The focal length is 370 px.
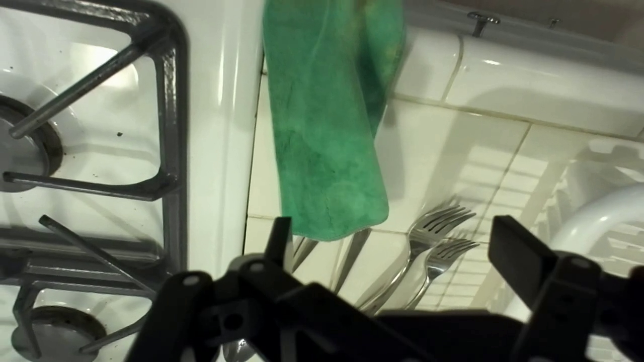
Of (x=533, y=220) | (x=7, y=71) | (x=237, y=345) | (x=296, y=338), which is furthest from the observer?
(x=237, y=345)

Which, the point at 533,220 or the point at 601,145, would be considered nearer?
the point at 601,145

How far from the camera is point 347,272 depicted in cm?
33.0

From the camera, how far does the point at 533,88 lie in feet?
0.80

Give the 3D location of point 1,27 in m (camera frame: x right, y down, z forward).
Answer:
(-0.206, -0.100, 0.235)

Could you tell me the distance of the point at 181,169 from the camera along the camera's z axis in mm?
271

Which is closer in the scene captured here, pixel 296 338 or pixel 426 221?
pixel 296 338

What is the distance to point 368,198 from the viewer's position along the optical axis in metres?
0.25

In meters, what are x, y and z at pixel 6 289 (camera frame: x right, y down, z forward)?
(-0.309, 0.104, 0.361)

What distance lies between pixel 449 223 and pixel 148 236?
271 millimetres

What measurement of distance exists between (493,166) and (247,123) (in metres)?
0.18

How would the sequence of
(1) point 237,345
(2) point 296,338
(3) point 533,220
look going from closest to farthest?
1. (2) point 296,338
2. (3) point 533,220
3. (1) point 237,345

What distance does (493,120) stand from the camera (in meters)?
0.26

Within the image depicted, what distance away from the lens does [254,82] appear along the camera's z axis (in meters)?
0.24

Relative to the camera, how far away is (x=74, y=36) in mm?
241

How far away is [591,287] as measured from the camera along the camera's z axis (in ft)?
0.33

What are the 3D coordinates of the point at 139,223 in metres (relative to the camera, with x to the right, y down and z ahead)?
(-0.170, 0.037, 0.339)

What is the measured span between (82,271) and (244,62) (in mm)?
235

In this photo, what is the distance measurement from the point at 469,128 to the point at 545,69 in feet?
0.19

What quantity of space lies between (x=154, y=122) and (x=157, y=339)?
0.24 meters

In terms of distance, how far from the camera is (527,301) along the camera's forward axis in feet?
0.44

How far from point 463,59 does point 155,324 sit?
0.731 feet
